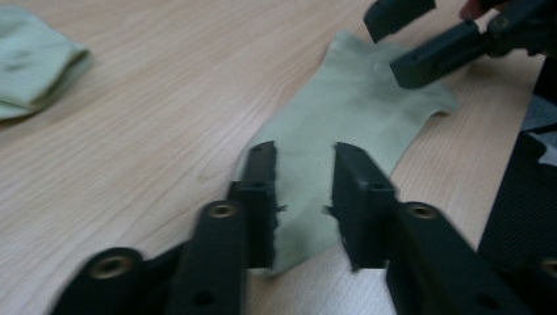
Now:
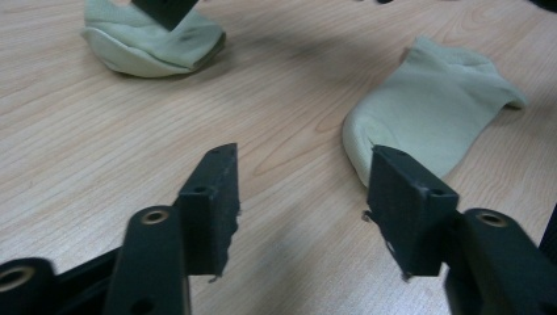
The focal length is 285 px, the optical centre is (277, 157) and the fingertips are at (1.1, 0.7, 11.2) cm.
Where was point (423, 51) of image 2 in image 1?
[343, 51]
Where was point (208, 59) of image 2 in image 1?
[61, 90]
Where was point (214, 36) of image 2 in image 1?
[60, 60]
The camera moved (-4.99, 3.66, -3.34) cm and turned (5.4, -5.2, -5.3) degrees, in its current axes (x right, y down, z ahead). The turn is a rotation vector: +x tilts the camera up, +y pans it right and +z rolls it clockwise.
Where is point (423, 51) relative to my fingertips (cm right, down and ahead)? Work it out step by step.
Match in image 1: (343, 51)
Lens distortion: small
Corrected for the turn = (343, 51) rotated by (-5.4, 5.2, 5.3) degrees = (377, 86)
Parallax in x = 377 - 423 = -46 px
Pixels from centre = 377 - 277 = 100 px
Depth = (focal length * move right - pixels from centre * move ahead) / parallax = (285 * (-4.99) - 100 * (-3.34)) / (-46) = (-1422.15 - (-334)) / (-46) = -1088.15 / (-46) = 23.7 cm
Right of the camera ~ 12.3 cm
Down from the camera ~ -8.8 cm
From the fingertips = (right, down, depth) - fingertips = (12.3, -8.8, 23.7) - (1.1, 0.7, 11.2) = (11.2, -9.5, 12.5) cm
Between the fingers? no
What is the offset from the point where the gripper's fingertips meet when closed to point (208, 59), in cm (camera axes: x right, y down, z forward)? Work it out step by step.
Match in image 1: (61, 90)
Lens distortion: small
Corrected for the turn = (61, 90) rotated by (-5.4, 5.2, 5.3) degrees = (108, 104)
Parallax in x = 108 - 208 = -100 px
Pixels from centre = 108 - 277 = -169 px
Depth = (focal length * move right - pixels from centre * move ahead) / parallax = (285 * (-4.99) - (-169) * (-3.34)) / (-100) = (-1422.15 - 564.46) / (-100) = -1986.61 / (-100) = 19.9 cm
Right of the camera = (x - centre x) * depth / focal length = (208 - 277) * 19.9 / 285 = -4.8 cm
Down from the camera = (y - centre y) * depth / focal length = (59 - 157) * 19.9 / 285 = -6.8 cm
From the fingertips = (right, down, depth) - fingertips = (-4.8, -6.8, 19.9) - (1.1, 0.7, 11.2) = (-5.9, -7.5, 8.7) cm
Between the fingers? no
